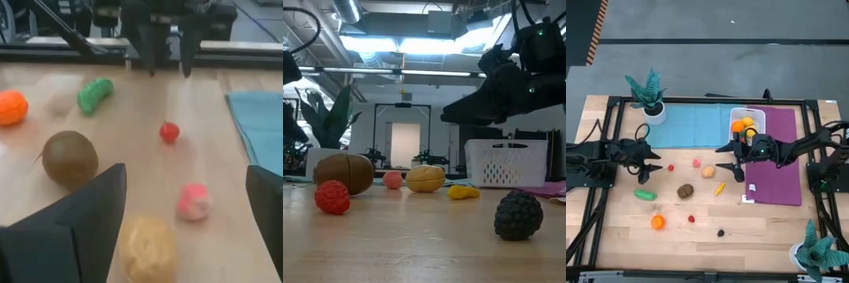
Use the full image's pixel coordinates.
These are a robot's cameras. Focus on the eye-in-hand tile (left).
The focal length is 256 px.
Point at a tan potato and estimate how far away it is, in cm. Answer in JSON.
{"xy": [147, 245], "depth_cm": 17.6}
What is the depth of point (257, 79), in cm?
48.0
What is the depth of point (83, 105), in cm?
36.7
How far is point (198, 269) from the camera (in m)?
0.197
